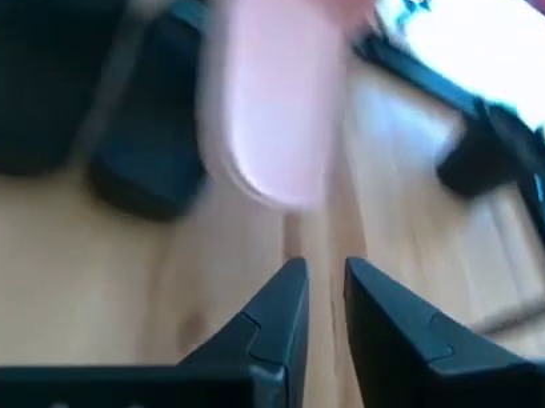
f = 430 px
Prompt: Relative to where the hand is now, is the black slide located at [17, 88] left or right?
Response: left

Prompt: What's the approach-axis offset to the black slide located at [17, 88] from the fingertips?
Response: 190 mm

